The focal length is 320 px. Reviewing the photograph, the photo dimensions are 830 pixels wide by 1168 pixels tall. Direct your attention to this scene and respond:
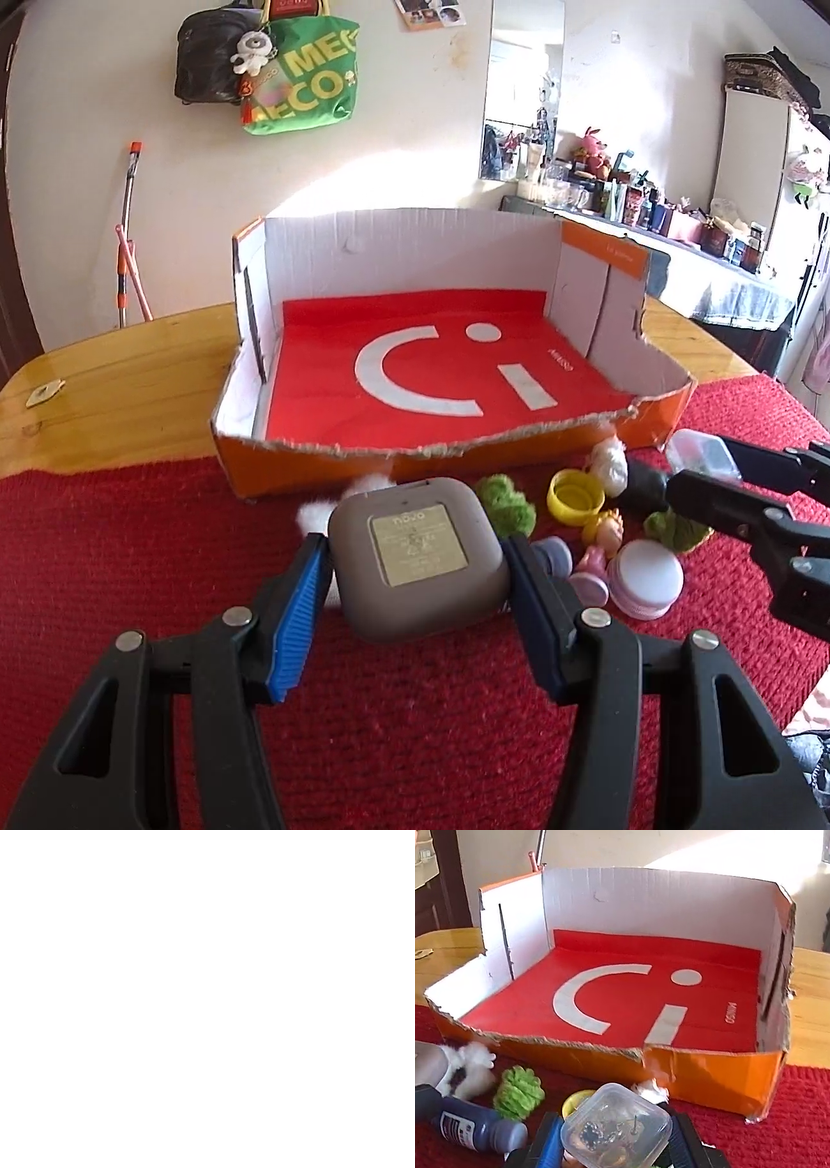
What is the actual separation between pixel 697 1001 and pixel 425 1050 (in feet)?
0.737

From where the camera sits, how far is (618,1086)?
12.5 cm

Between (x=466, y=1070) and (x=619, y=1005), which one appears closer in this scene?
(x=466, y=1070)

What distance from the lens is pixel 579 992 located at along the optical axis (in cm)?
31.0

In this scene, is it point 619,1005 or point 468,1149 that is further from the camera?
point 619,1005

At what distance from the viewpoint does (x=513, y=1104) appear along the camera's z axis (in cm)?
17.0

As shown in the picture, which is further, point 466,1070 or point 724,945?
point 724,945

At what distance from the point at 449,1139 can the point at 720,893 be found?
0.315m

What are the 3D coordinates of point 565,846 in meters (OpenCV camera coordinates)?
(-0.252, -0.701, 1.325)

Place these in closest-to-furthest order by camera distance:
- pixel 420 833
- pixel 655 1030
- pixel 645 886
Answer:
1. pixel 655 1030
2. pixel 645 886
3. pixel 420 833

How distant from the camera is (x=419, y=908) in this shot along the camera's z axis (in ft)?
4.278

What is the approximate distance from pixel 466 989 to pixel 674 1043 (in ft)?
0.672

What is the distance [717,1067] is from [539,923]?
301 mm

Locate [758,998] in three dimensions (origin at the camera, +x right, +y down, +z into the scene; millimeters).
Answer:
(130, -4, 288)

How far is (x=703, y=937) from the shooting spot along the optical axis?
0.329 meters

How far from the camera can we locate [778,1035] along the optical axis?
0.177 metres

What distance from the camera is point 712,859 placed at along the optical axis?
118.6cm

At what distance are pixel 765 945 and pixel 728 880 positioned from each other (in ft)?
0.254

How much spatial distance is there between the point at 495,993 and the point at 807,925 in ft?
4.265

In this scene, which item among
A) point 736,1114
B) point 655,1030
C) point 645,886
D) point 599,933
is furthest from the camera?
point 599,933

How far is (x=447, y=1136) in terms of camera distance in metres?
0.155

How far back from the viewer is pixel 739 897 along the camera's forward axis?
0.984 ft

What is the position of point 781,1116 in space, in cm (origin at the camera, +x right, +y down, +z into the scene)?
(10.1, 7.1, 17.3)
